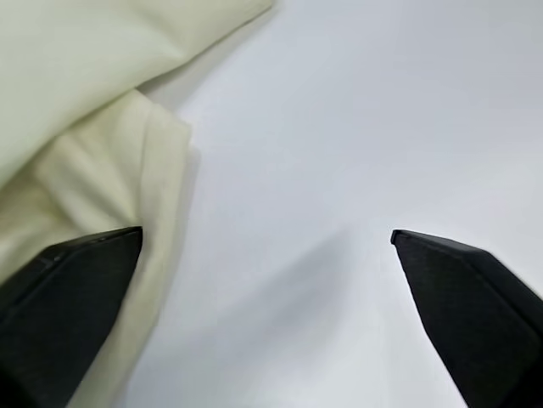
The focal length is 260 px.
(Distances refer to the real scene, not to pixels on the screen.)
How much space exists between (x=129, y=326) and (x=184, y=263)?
0.03m

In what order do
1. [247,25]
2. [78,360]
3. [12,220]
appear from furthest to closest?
[247,25] → [12,220] → [78,360]

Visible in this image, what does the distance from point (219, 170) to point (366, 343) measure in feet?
0.31

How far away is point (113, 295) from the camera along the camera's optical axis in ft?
0.26

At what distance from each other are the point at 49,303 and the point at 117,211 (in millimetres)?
46

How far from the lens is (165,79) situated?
117 mm

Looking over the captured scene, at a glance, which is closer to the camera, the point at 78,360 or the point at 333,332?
the point at 78,360

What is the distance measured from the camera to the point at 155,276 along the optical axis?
92mm

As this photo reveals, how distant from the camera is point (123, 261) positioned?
0.273 feet

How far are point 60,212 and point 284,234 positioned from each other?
0.282ft

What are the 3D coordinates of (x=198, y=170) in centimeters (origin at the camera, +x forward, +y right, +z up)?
(11.4, -3.2, 2.1)

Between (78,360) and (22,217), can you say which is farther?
(22,217)

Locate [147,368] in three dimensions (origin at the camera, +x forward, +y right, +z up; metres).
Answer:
(0.087, -0.042, -0.051)

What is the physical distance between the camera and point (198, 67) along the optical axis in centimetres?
13.2

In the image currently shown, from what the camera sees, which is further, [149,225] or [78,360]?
[149,225]

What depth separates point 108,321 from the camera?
80mm

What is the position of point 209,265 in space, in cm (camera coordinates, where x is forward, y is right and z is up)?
(10.1, -2.4, -1.9)

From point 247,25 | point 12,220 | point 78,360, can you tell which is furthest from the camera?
point 247,25

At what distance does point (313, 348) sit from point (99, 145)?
11.4 centimetres

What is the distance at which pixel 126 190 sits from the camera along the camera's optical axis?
0.10 metres

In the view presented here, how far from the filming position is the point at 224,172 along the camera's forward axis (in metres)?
0.12

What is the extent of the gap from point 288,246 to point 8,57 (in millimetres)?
125

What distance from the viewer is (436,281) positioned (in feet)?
0.24
